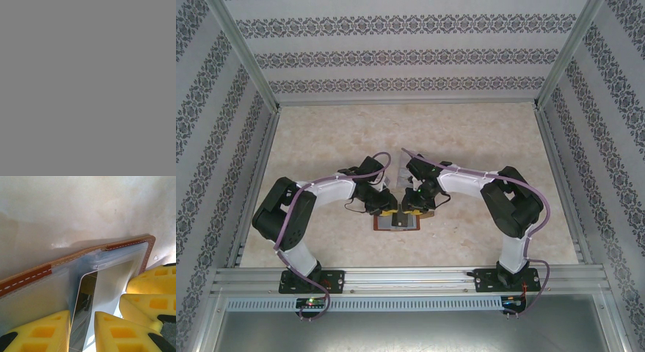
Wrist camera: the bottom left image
Tell the distance of the fingers tips to the card holder seen at (14, 283).
Approximately 0.048 m.

